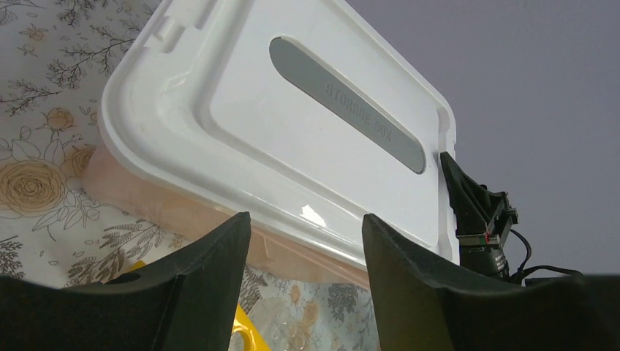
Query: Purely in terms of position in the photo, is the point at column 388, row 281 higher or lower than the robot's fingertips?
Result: Lower.
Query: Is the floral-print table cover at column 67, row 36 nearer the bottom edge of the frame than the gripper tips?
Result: No.
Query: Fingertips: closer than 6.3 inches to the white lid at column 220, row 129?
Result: Yes.
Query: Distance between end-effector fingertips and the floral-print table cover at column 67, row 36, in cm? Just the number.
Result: 27.2
